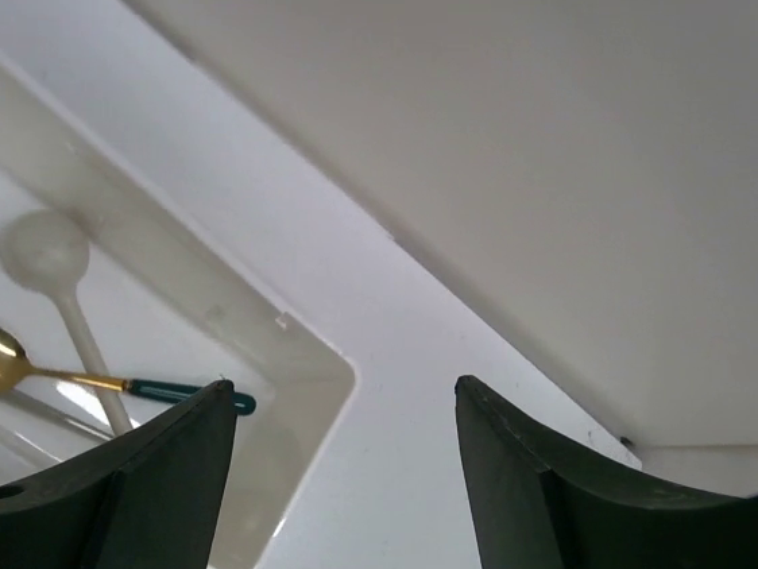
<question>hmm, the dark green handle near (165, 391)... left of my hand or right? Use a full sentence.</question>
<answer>Relative to my fingers, the dark green handle near (165, 391) is on my left.</answer>
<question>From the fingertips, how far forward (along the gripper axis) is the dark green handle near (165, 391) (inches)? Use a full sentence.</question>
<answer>To be level with the dark green handle near (165, 391), the gripper must still advance 4.0 in.</answer>
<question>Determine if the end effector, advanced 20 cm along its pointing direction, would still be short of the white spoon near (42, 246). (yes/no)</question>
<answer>no</answer>
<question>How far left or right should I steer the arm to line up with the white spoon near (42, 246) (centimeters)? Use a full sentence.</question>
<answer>In the left-right direction, the white spoon near (42, 246) is displaced from the claw by 17.8 cm left.</answer>
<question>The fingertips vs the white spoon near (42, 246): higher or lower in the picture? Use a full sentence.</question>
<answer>In the picture, the fingertips appear lower than the white spoon near (42, 246).</answer>
